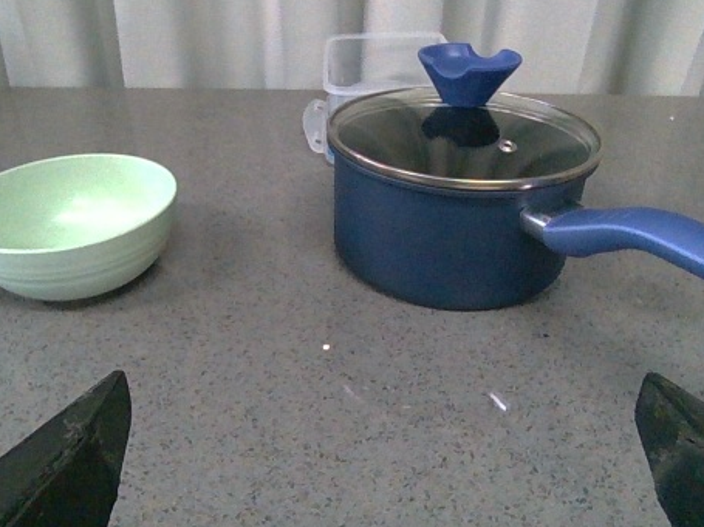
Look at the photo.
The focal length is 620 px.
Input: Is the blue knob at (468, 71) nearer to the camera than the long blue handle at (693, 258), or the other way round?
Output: the long blue handle
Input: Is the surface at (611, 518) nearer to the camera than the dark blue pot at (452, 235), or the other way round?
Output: the surface at (611, 518)
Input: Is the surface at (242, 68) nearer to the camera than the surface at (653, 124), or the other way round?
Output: the surface at (653, 124)
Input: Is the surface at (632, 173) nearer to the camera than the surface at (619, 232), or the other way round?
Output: the surface at (619, 232)
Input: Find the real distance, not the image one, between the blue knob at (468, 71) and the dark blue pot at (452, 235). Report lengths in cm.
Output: 11.0 centimetres
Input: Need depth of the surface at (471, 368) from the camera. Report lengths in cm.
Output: 33.2 centimetres
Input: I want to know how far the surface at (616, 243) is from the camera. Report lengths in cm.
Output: 30.4 centimetres
